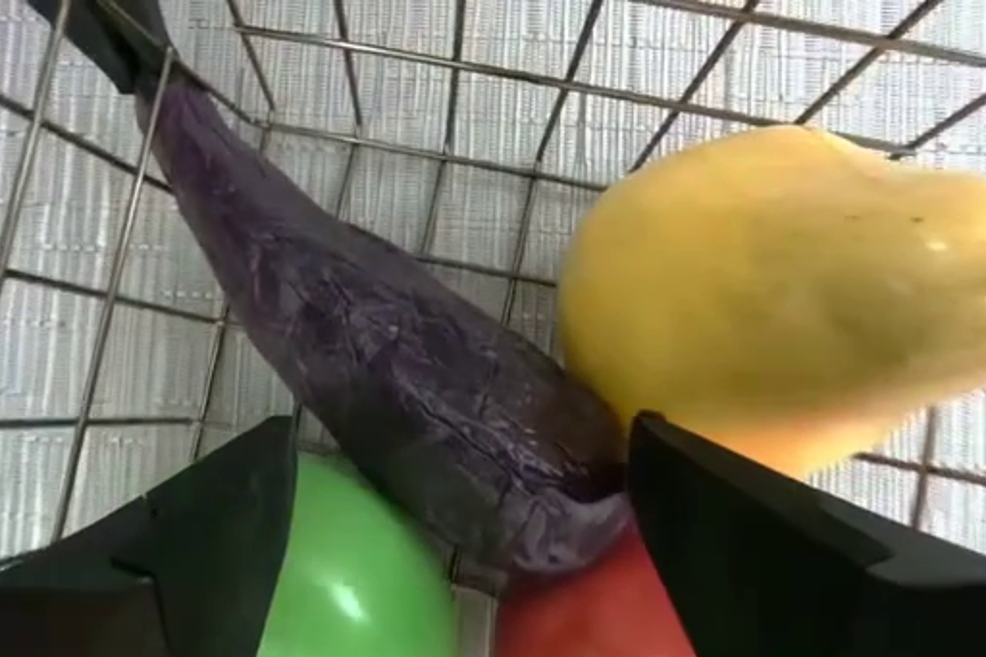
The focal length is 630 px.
To avoid the yellow pear at pixel [798, 282], the gripper should sidestep left.
Measured along the camera's axes, the move that sends the long purple eggplant at pixel [472, 432] to where the yellow pear at pixel [798, 282] is comes to 46 millimetres to the right, 24 millimetres up and 12 millimetres back.
